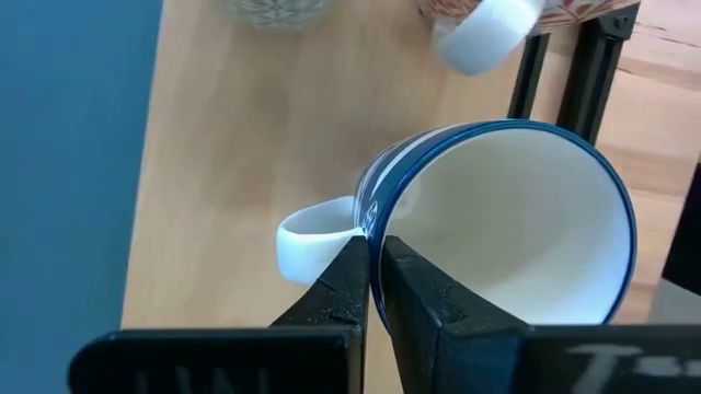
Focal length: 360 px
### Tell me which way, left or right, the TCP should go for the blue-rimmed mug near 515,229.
right

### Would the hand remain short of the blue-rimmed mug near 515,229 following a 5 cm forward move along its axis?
no

